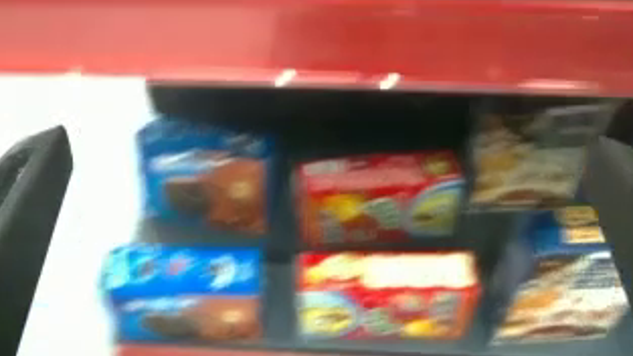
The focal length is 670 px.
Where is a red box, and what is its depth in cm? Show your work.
Position in the image: (371, 296)
Edge pixels: (298, 296), (478, 296)
Apparent size = 478 - 298 = 180 px
Physical size: about 14.8 cm
Distance from the camera = focal length * physical size / apparent size = 670 * 14.8 / 180 = 55.1 cm
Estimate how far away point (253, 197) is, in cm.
59.9
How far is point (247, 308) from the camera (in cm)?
54.2
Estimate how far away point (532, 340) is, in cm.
56.7
